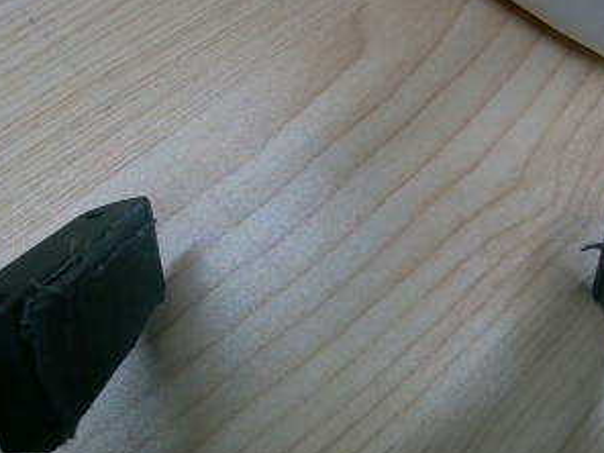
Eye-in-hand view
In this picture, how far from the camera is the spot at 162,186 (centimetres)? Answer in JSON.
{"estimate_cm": 12.4}
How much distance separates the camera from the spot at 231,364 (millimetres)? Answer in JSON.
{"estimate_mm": 106}
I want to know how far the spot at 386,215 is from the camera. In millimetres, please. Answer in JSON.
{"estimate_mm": 117}
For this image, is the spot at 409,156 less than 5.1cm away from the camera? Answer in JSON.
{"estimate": false}
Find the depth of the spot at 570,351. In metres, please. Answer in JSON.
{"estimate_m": 0.101}
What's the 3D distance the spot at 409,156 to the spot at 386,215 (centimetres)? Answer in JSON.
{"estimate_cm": 2.0}
